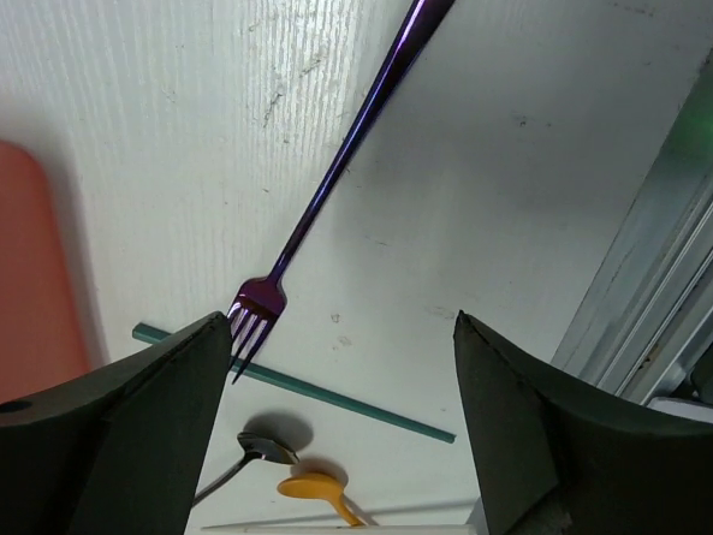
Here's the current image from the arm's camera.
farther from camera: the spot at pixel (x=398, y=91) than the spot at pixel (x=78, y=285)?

no

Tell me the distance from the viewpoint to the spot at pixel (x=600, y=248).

~19 centimeters

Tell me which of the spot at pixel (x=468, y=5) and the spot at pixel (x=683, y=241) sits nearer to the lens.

the spot at pixel (x=468, y=5)

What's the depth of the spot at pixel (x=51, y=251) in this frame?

~23 centimeters

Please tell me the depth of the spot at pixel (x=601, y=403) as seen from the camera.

~8 centimeters

